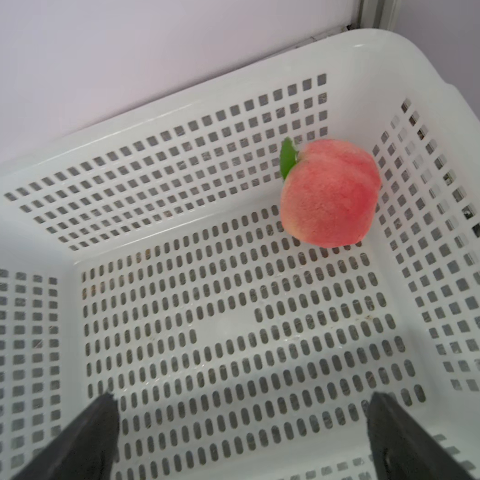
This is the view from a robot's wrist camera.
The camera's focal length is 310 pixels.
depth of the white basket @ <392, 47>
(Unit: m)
0.19
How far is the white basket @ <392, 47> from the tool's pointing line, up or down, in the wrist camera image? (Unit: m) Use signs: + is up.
0.10
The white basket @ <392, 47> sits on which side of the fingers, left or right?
right
